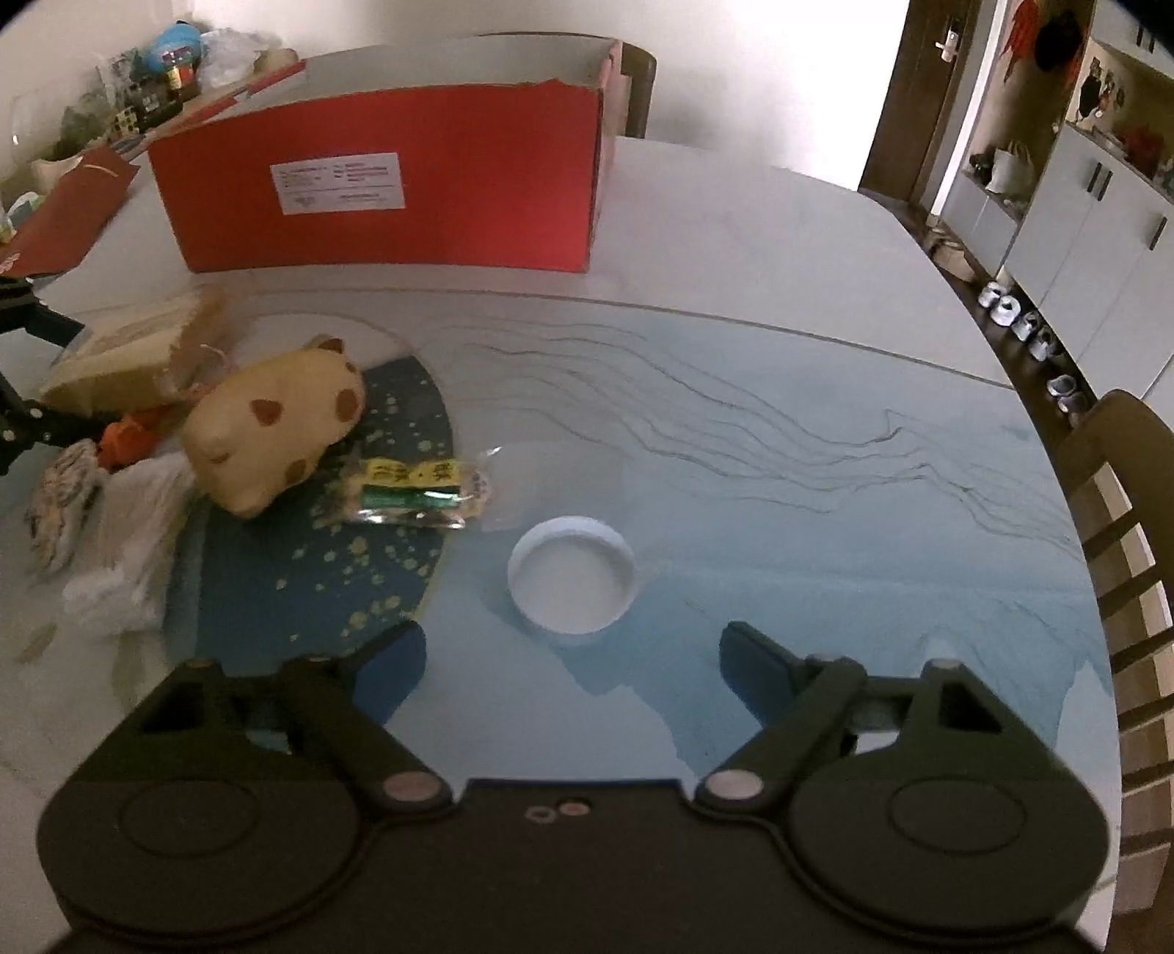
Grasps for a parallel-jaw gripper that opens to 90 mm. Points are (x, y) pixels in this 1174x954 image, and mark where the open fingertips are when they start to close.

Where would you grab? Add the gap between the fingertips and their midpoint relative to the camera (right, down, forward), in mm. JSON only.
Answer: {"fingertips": [[378, 554], [424, 457]], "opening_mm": 43, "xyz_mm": [-62, 1, 189]}

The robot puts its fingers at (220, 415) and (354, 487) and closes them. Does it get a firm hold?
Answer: Yes

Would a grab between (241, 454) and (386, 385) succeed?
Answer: No

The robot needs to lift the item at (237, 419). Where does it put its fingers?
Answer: [[200, 519], [376, 378]]

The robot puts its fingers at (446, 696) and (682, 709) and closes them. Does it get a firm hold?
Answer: No

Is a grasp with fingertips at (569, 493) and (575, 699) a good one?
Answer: Yes

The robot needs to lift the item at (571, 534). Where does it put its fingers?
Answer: [[477, 578], [665, 596]]

